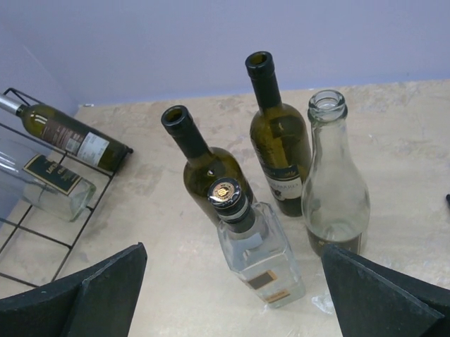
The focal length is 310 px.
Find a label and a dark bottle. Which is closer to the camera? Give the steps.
Label: pixel (46, 170), depth ≈ 51.6 cm
Dark bottle: pixel (49, 123), depth ≈ 62.5 cm
Comparison: 51.6 < 62.5
Closer to the camera: label
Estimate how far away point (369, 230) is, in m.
0.48
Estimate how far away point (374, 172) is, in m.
0.53
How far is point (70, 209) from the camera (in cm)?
53.8
